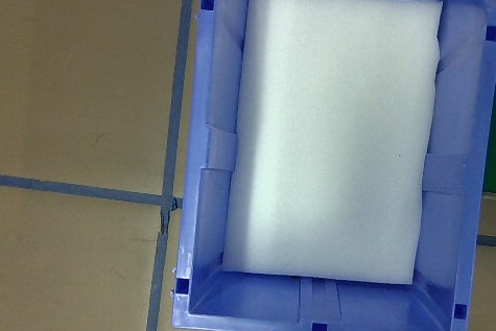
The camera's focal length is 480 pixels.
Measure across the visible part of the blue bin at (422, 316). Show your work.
Real size ≈ 19.7 cm
Edge pixels: (190, 122), (486, 149)
Size in pixels = √((486 - 190)² + (149 - 122)²) = 297 px
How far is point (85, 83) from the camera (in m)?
0.449
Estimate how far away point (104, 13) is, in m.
0.447
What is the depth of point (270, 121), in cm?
41.8
